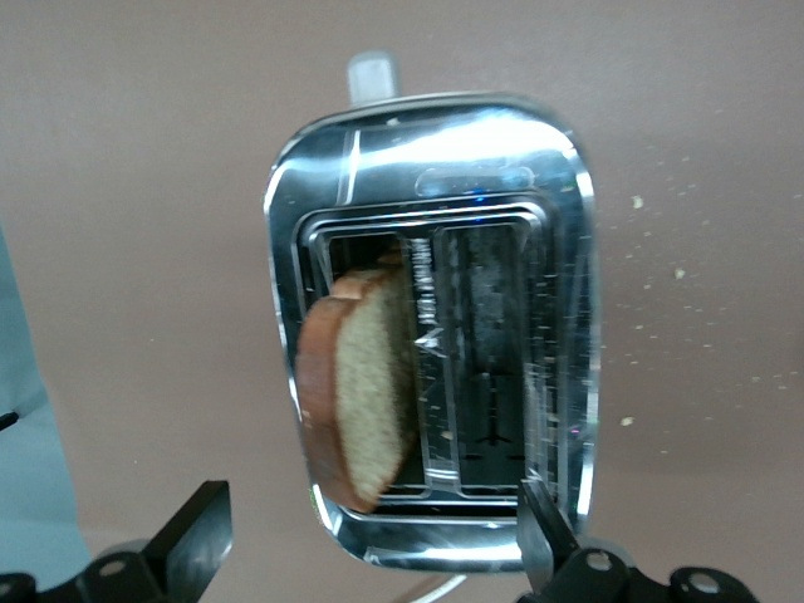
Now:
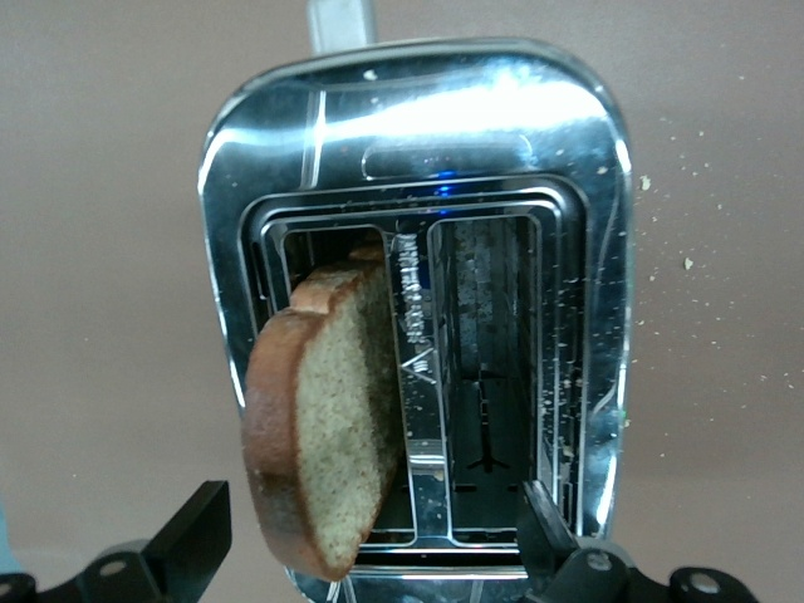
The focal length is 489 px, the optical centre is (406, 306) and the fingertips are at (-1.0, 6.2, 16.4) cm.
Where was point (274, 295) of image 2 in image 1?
[319, 288]
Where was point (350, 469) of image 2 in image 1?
[375, 424]
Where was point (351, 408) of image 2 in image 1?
[377, 377]
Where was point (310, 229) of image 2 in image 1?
[347, 235]
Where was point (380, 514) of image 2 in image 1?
[399, 473]
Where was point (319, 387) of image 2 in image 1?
[352, 353]
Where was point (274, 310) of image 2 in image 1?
[319, 298]
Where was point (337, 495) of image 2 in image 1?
[365, 442]
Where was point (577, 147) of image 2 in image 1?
[547, 172]
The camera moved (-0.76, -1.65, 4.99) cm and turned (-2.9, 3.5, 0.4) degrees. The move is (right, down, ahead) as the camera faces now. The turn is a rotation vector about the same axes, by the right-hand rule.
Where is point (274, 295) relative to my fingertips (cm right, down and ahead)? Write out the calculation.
In image 1: (319, 288)
Lens distortion: small
Without the rotation = (319, 288) rotated by (2.9, -3.5, -0.4) degrees = (287, 263)
Shift in y = 263 − 295 = -32 px
Pixels from centre = 263 − 306 = -43 px
Depth = (focal length × move down − pixels from centre × move ahead) / shift = (489 × (-1.65) − (-43) × 4.99) / (-32) = (-806.85 − (-214.57)) / (-32) = -592.28 / (-32) = 18.5 cm
Right of the camera = (x − centre x) × depth / focal length = (274 − 406) × 18.5 / 489 = -5.0 cm
Down from the camera = (y − centre y) × depth / focal length = (295 − 306) × 18.5 / 489 = -0.4 cm
Offset = (right, down, depth) − fingertips = (-5.0, -0.4, 18.5) − (-1.0, 6.2, 16.4) = (-4.0, -6.6, 2.1) cm
Would closing now pinch that exact spot? no
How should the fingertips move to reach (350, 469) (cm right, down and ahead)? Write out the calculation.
In image 1: (375, 424)
Lens distortion: small
Without the rotation = (375, 424) rotated by (2.9, -3.5, -0.4) degrees = (346, 399)
Shift in y = 399 − 469 = -70 px
Pixels from centre = 399 − 306 = 93 px
Depth = (focal length × move down − pixels from centre × move ahead) / shift = (489 × (-1.65) − 93 × 4.99) / (-70) = (-806.85 − 464.07) / (-70) = -1270.92 / (-70) = 18.2 cm
Right of the camera = (x − centre x) × depth / focal length = (350 − 406) × 18.2 / 489 = -2.1 cm
Down from the camera = (y − centre y) × depth / focal length = (469 − 306) × 18.2 / 489 = 6.1 cm
Offset = (right, down, depth) − fingertips = (-2.1, 6.1, 18.2) − (-1.0, 6.2, 16.4) = (-1.1, -0.1, 1.8) cm
Would closing now pinch that exact spot? no
